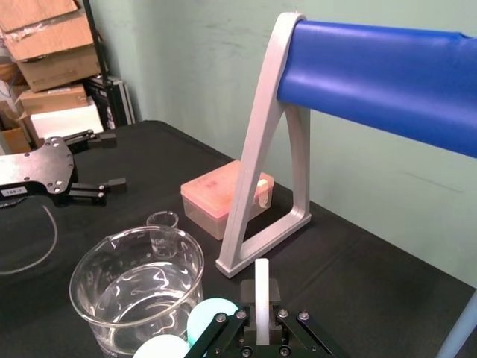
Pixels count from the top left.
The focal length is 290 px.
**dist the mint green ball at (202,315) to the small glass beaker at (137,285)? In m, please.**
0.110

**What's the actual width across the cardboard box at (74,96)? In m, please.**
0.103

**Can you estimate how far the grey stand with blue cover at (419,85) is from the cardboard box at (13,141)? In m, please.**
2.298

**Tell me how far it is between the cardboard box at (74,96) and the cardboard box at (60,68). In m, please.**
0.154

